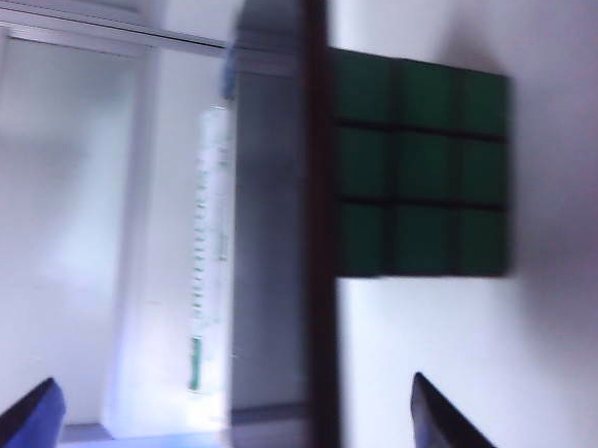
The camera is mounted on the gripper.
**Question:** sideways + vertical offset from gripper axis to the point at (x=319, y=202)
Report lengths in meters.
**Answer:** Right by 0.016m / up by 0.029m

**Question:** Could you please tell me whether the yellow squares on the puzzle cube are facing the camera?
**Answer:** The visible squares are green, not yellow.

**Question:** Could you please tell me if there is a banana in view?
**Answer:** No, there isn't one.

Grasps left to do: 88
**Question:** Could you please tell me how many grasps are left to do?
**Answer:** 88 grasps.

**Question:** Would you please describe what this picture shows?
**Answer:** A blurry view shows a puzzle cube with green squares on a pale surface, partly behind a dark reddish upright edge, with a grey panel and a white strip to the left and gripper tips at the bottom.

